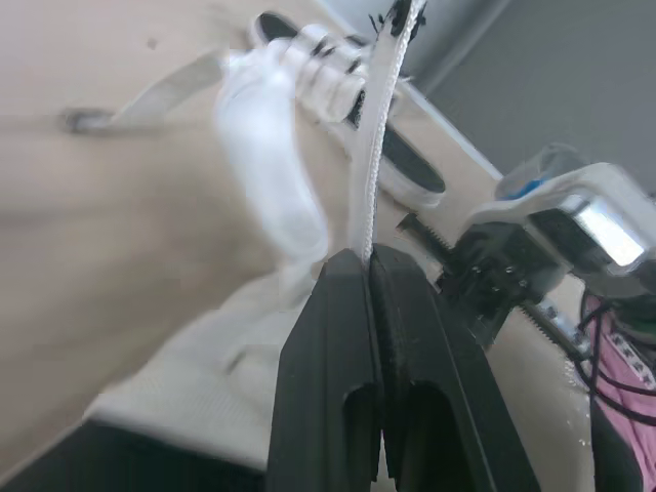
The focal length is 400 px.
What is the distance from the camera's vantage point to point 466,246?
0.24 metres

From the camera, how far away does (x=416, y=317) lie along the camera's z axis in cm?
6.6

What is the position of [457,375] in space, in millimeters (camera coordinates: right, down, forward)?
(19, 19, 59)

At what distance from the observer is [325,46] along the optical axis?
376 mm

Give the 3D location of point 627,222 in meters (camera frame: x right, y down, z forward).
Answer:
(0.126, -0.008, 0.170)

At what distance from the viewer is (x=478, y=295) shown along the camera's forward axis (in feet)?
0.71

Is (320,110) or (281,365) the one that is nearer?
(281,365)

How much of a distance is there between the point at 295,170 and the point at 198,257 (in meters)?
0.07

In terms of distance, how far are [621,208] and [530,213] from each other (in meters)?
0.04

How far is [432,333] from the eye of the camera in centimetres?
6.4

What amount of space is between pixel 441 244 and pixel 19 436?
21.2 cm

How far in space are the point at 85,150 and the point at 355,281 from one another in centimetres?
18.0

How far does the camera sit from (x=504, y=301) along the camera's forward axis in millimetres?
215

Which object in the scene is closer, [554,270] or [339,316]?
[339,316]

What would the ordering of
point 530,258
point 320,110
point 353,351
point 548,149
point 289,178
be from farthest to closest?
1. point 320,110
2. point 548,149
3. point 530,258
4. point 289,178
5. point 353,351

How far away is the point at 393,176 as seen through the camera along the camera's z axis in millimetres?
368

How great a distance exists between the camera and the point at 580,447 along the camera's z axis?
30.9 centimetres
